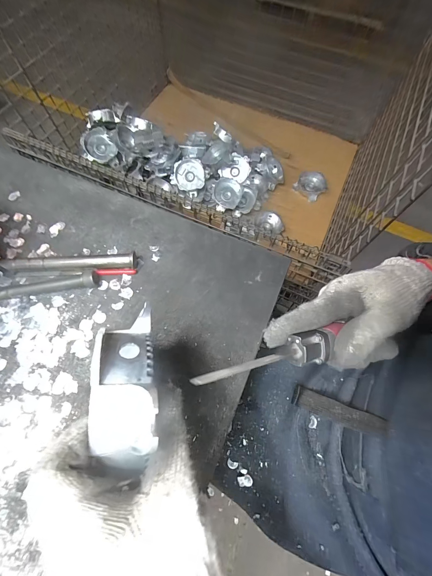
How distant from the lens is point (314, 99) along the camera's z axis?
1320 mm

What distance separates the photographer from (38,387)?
0.328 metres

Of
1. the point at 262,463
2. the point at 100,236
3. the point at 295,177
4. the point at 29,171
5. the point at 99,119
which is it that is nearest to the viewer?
the point at 262,463

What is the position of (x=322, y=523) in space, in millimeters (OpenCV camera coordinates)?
(125, 276, 307)

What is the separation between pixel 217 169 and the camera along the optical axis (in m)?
1.184

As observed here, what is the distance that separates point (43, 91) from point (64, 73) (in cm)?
11.6

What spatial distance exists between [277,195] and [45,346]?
1.158 metres

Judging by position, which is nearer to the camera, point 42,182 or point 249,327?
point 249,327

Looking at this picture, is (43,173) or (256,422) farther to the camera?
(43,173)

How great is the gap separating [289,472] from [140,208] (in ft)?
1.402

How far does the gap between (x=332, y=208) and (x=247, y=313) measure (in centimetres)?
108.5

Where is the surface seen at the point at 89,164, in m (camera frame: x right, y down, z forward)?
(-0.407, -0.397, 0.842)

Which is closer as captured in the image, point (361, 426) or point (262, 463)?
point (361, 426)

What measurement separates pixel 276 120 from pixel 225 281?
131.4 centimetres

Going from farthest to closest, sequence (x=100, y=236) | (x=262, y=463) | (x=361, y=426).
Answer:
1. (x=100, y=236)
2. (x=262, y=463)
3. (x=361, y=426)

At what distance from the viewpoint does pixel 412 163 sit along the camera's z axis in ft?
1.848

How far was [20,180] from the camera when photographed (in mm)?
449

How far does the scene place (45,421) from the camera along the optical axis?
1.029 feet

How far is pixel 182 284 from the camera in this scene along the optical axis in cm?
38.5

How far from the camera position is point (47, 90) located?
0.984 m

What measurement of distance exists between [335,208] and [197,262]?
1.070 metres

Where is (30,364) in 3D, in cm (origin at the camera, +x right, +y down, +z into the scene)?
(-23.9, 9.9, 33.8)

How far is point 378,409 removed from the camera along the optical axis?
0.300 meters
